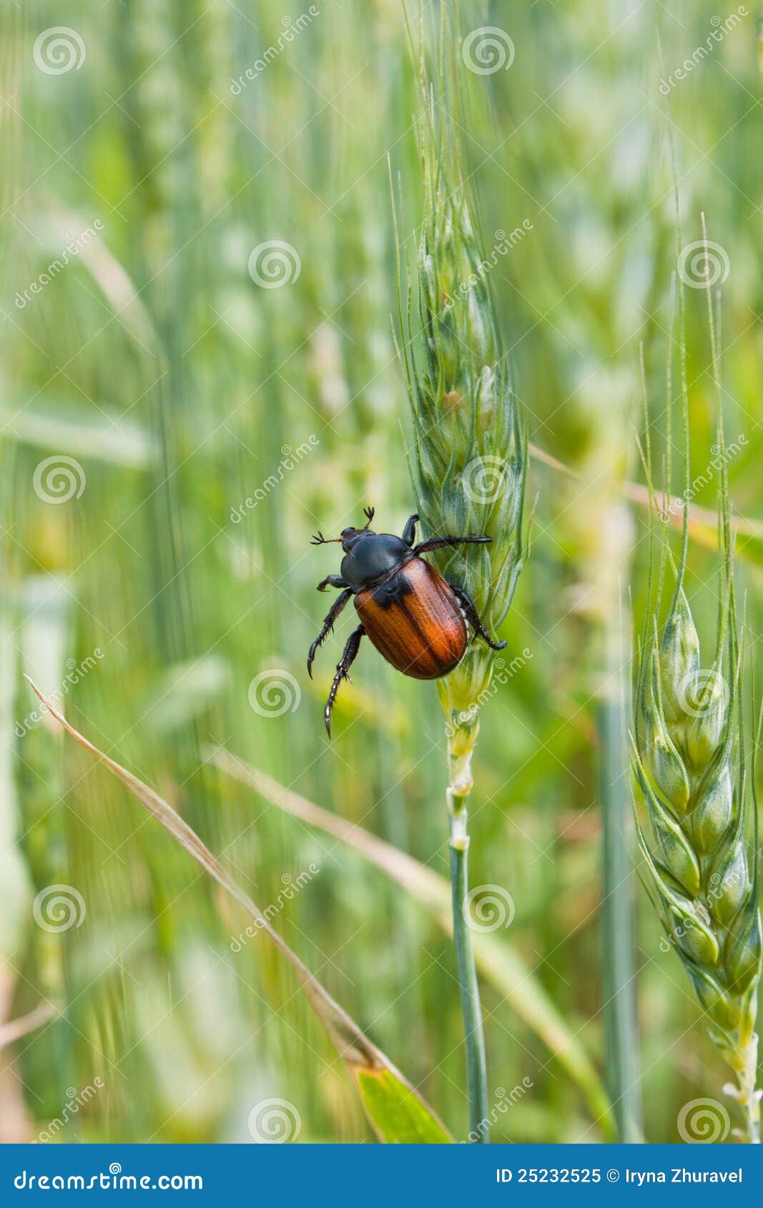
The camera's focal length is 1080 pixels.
The distance from the camera to the beetle near (x=399, y=604) is 8.8 cm.
The camera sees pixel (x=731, y=255) at a depth of 11.5 cm.
Taking depth into account, pixel (x=731, y=255) and the beetle near (x=399, y=604) are 5.9 cm apart.
Pixel (x=186, y=305) has a depth from the camera of 11.2 cm.
In this image, the depth of pixel (x=206, y=984) is roughly 10.0 cm.
